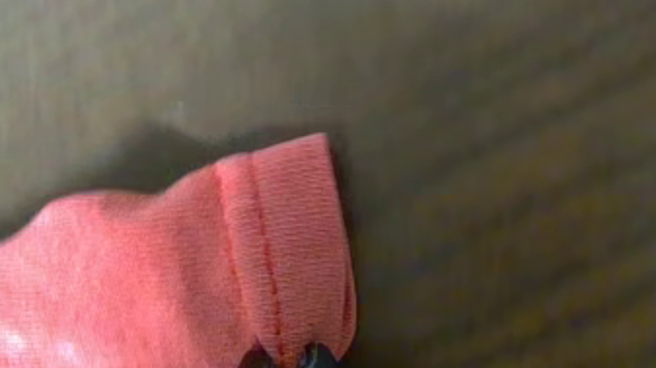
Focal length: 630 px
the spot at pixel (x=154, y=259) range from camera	11.0 cm
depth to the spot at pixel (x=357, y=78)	10.5 cm
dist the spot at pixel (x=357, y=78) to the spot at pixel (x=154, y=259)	4.7 cm
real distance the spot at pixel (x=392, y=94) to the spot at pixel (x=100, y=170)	5.7 cm
